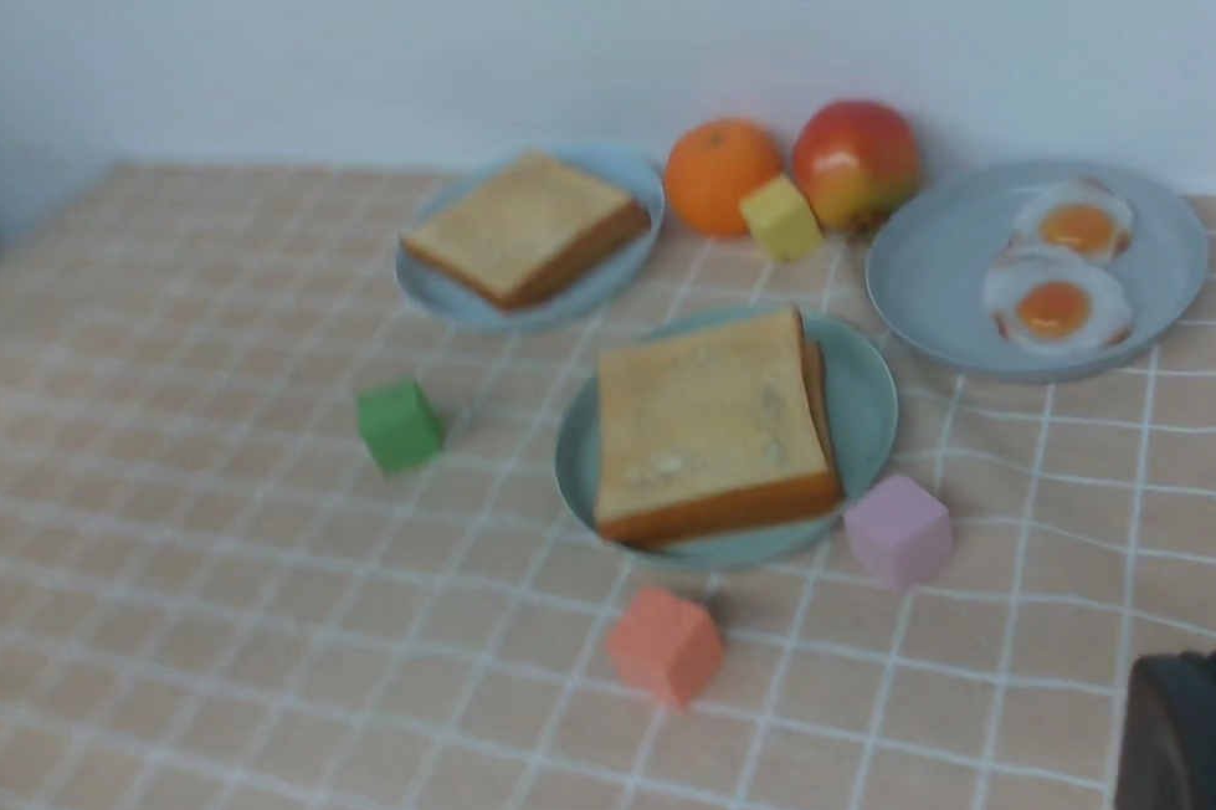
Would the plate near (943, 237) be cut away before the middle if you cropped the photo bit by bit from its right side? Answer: yes
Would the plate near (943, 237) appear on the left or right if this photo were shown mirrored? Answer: left
